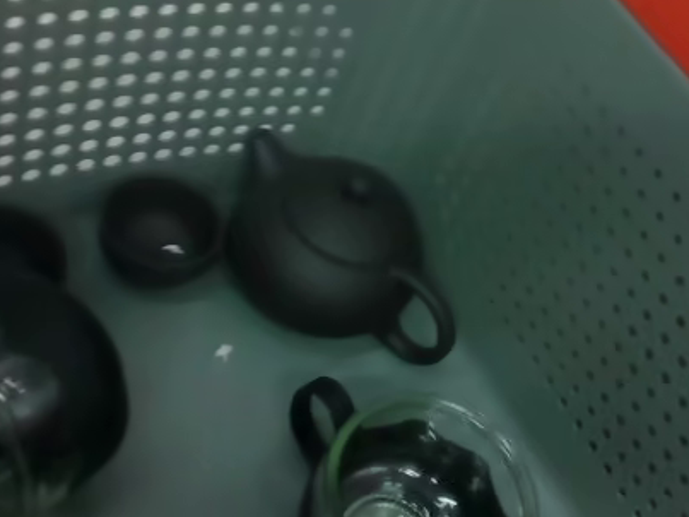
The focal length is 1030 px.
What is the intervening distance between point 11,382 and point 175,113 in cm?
13.0

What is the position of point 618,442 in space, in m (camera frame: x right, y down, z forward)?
(0.099, 0.067, 0.372)

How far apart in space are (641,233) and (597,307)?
1.46 inches

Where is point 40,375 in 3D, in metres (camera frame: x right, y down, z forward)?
(-0.087, 0.034, 0.306)

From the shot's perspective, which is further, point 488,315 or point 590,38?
point 488,315

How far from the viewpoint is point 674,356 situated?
1.119 feet

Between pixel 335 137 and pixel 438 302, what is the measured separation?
0.271ft

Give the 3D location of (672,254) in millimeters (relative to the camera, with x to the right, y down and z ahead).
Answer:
(107, -1, 332)

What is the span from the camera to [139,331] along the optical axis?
0.395m

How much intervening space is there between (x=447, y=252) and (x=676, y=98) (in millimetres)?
136

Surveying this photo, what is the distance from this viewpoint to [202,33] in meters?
0.365

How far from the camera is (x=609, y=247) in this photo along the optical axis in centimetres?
35.3

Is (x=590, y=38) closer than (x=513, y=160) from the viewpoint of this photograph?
Yes

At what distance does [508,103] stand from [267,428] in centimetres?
15.0

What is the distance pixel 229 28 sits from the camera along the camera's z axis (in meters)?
0.368

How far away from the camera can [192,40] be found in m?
0.366

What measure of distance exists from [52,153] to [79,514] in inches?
4.95

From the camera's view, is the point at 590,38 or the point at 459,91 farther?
the point at 459,91

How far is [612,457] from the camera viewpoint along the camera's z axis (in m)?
0.376

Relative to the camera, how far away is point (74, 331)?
12.38 inches

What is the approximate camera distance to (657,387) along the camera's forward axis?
351 mm
